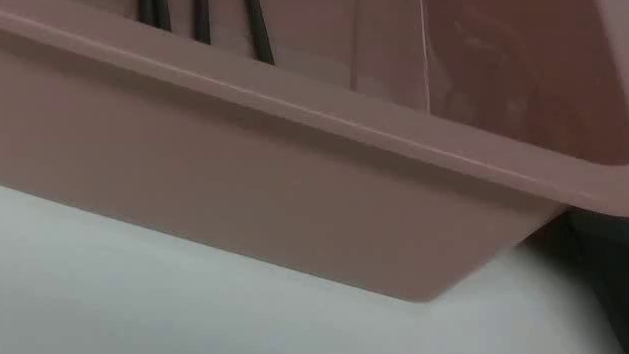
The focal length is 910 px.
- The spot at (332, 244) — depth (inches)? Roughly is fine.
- 11 inches
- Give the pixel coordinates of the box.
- (231, 186)
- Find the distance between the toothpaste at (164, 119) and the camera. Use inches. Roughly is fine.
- no toothpaste in view
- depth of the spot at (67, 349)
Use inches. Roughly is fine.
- 10 inches
